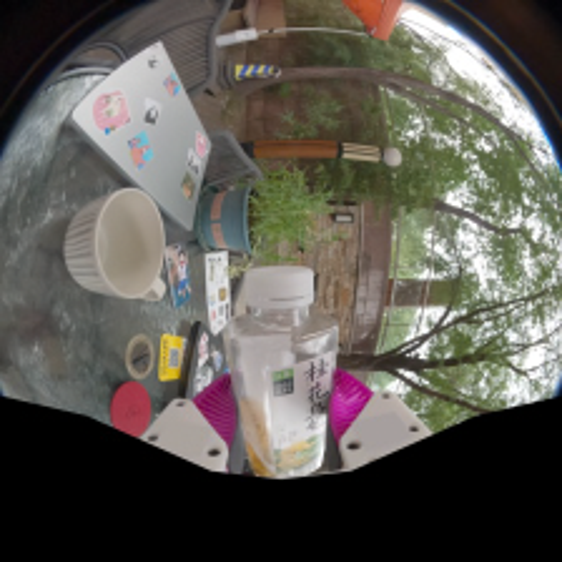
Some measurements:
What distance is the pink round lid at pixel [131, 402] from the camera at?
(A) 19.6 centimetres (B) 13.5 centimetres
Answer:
(A) 19.6 centimetres
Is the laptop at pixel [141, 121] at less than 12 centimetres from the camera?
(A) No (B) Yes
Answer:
(A) No
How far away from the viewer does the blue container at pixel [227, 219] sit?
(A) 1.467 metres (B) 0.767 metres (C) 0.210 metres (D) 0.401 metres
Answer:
(D) 0.401 metres
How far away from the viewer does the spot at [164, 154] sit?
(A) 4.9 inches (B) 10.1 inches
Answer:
(B) 10.1 inches
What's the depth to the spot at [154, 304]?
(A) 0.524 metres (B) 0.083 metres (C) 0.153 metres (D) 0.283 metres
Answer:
(D) 0.283 metres
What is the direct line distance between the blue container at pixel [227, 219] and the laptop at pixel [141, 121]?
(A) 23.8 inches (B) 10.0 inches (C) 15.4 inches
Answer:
(B) 10.0 inches
